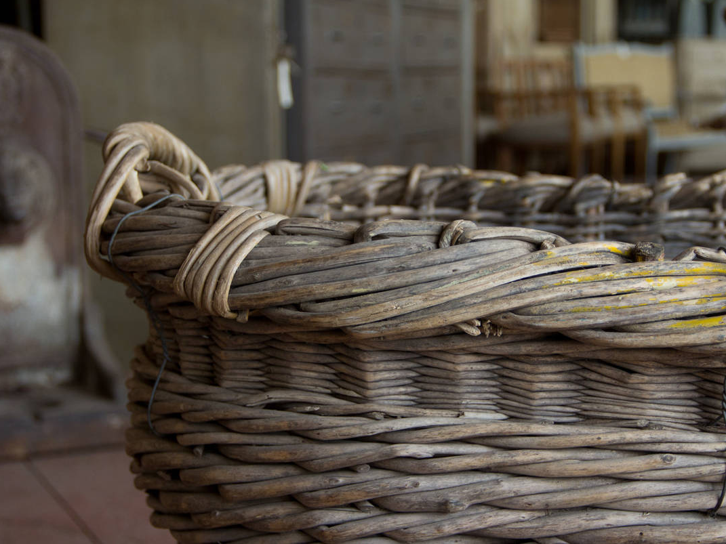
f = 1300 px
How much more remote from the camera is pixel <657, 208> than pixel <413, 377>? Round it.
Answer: 22 centimetres
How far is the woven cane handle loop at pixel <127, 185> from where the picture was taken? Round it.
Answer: 117 centimetres
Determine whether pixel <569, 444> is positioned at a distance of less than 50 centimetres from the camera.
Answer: Nope
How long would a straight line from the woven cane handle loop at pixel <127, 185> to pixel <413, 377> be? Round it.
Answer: 31 centimetres
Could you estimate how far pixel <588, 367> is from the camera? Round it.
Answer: 111 centimetres
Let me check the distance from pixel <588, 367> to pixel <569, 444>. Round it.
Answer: 7 centimetres
